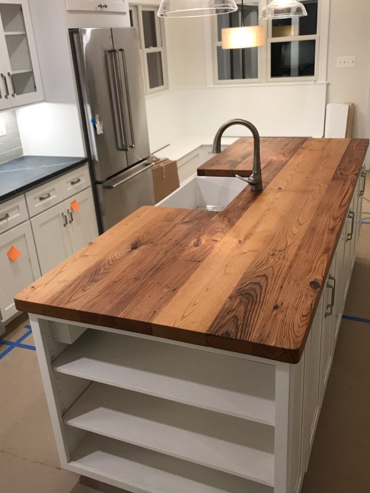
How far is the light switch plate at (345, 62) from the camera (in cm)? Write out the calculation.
Edges: (336, 62), (355, 61)
True size ~ 22.3 cm
Size in pixels = sqrt((355 - 336)**2 + (62 - 61)**2) = 19 px
Focal length ~ 480 px
Depth = focal length * true size / size in pixels = 480 * 22.3 / 19 = 563.4 cm
